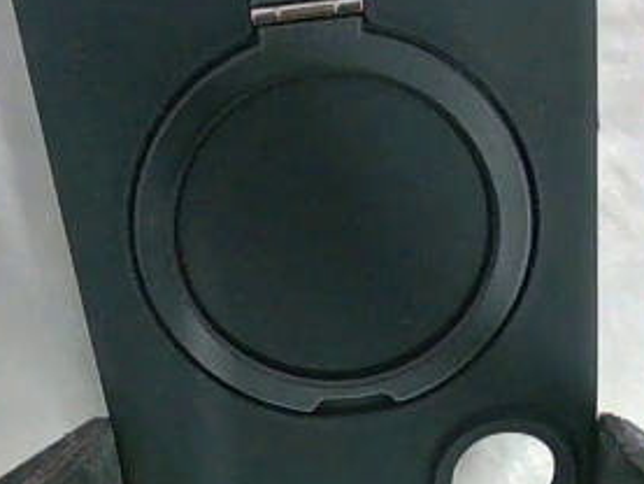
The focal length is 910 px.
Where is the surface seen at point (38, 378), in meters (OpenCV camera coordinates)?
(-0.048, 0.023, 0.154)

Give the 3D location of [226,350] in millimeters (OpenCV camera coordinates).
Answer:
(-14, 16, 132)

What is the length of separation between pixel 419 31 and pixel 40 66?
0.049 metres

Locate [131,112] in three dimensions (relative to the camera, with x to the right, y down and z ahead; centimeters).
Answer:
(-2.5, -1.7, 12.3)

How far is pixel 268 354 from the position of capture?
133 mm

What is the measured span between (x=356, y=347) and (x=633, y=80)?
6.8 cm

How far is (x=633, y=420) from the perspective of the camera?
0.181 m

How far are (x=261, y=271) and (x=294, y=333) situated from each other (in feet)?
0.035

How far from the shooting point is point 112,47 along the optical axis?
0.395ft

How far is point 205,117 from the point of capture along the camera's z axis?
4.83 inches

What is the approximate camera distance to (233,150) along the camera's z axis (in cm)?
12.4

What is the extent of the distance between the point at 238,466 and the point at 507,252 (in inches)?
2.06

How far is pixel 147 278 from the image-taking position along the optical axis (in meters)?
0.129

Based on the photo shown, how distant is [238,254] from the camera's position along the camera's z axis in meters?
0.128

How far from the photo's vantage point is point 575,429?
0.139 meters

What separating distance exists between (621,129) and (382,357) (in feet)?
0.203

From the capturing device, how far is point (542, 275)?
131 mm

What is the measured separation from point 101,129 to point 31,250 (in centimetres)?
3.3
